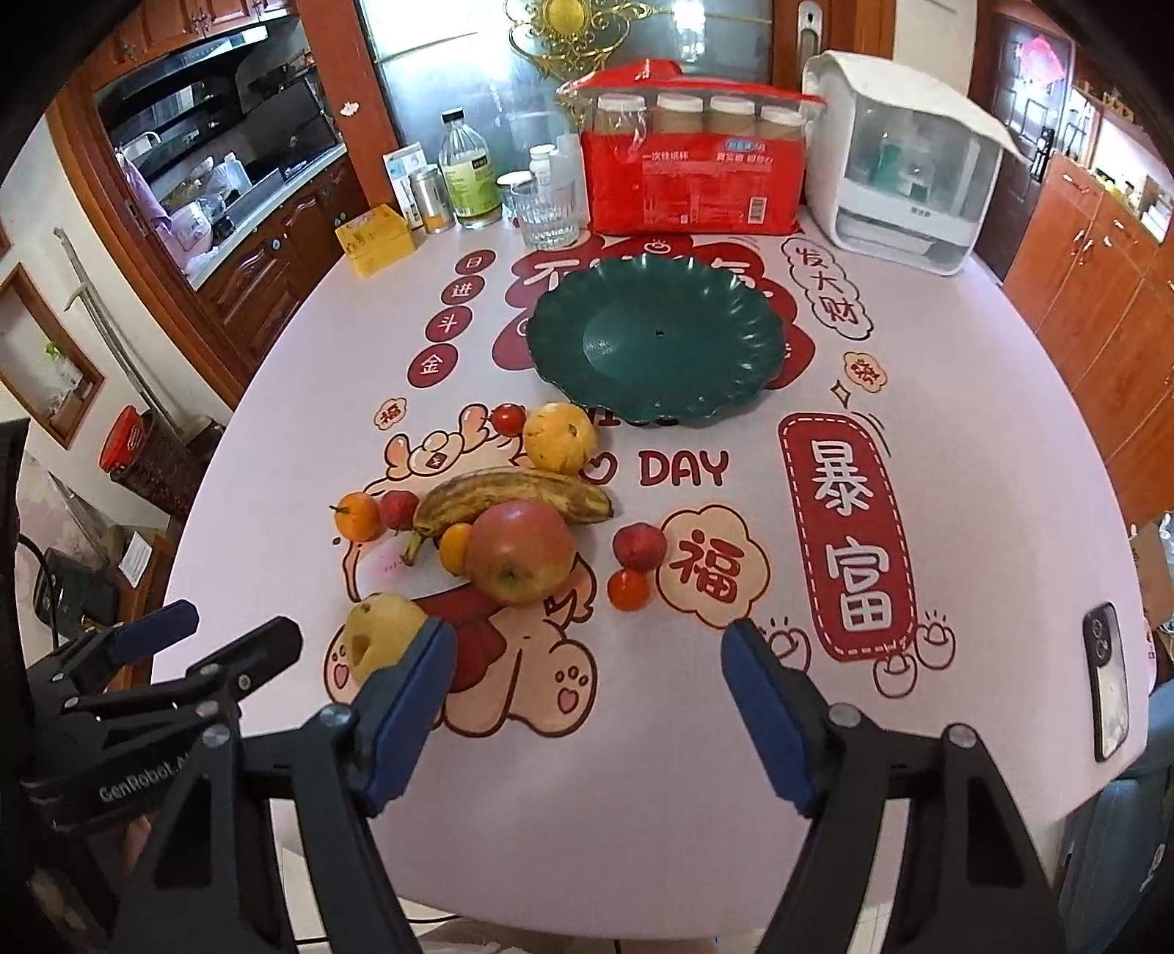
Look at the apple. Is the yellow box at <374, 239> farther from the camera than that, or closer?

farther

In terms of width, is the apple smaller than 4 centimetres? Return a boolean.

false

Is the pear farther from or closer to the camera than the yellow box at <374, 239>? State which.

closer

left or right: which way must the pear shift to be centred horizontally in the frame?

right

